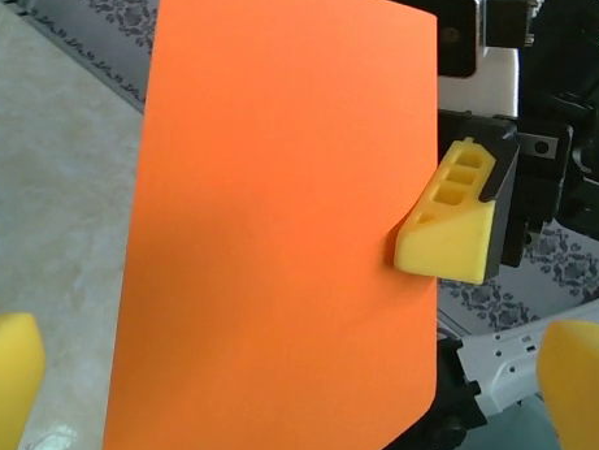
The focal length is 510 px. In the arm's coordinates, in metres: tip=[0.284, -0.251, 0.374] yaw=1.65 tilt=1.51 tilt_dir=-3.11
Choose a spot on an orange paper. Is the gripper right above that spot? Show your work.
Orange paper: pixel (276, 342)
Spot straight below the gripper: below the picture
Gap right in the picture ≈ 0.023 m
Gap up in the picture ≈ 0.037 m
Picture right, in the arm's axes = (cos(yaw), sin(yaw)) = (cos(1.65), sin(1.65)) = (-0.079, 0.997)
Picture up, in the arm's axes = (-sin(yaw), cos(yaw)) = (-0.997, -0.079)
Move = gap right * picture right + gap up * picture up = 0.023 * (-0.079, 0.997) + 0.037 * (-0.997, -0.079) = (-0.039, 0.020) m
Target = tip + move = (0.284, -0.251) + (-0.039, 0.020) = (0.245, -0.231) m
Length of the move = sqrt((-0.039)^2 + 0.020^2) = 0.044 m
Lined up (within 0.02 m)? 0.044 >= 0.02, so no
